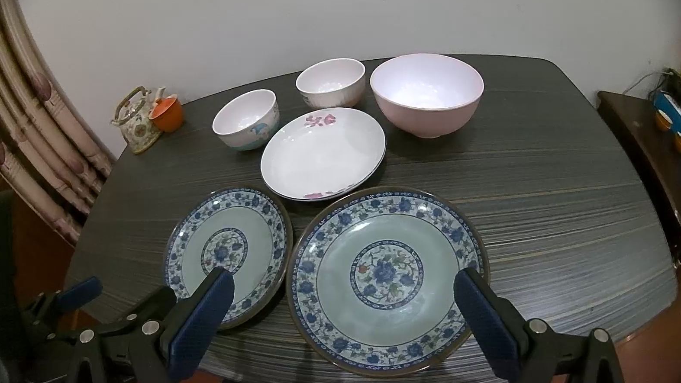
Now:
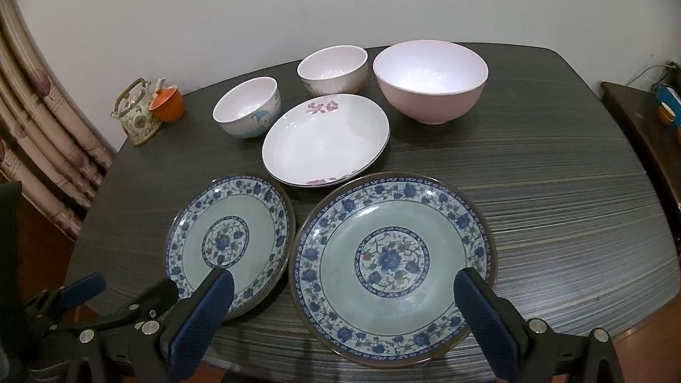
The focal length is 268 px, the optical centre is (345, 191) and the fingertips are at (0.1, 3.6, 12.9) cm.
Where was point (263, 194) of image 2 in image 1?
[261, 207]
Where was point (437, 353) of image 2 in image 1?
[433, 362]
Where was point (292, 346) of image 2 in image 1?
[290, 355]
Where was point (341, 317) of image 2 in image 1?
[337, 328]
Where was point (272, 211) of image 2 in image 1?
[270, 224]
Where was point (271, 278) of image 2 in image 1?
[269, 289]
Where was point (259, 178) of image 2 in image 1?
[257, 191]
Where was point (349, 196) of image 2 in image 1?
[345, 210]
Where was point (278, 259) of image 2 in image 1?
[276, 271]
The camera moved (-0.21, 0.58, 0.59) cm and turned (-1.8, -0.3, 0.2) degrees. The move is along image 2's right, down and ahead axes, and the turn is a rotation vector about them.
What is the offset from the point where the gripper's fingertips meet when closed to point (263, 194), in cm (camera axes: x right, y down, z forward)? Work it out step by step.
Same point in image 1: (261, 207)
Lens distortion: small
Corrected for the turn = (261, 207) rotated by (1.8, 0.3, -0.2) degrees = (263, 199)
Disparity in y = 199 - 194 = 5 px, too small to triangulate
Depth by eye ~ 32.4 cm
Right of the camera ~ -10.4 cm
Down from the camera ~ 0.5 cm
From the fingertips = (right, down, depth) - fingertips = (-10.4, 0.5, 32.4) - (0.1, 3.6, 12.9) = (-10.5, -3.1, 19.5) cm
Between the fingers? no
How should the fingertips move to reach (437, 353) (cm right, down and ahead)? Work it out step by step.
Same point in image 1: (433, 362)
Lens distortion: too large to triangulate
Depth by eye ~ 17.6 cm
Right of the camera ~ 7.3 cm
Down from the camera ~ 12.9 cm
From the fingertips = (right, down, depth) - fingertips = (7.3, 12.9, 17.6) - (0.1, 3.6, 12.9) = (7.2, 9.3, 4.7) cm
Between the fingers? no
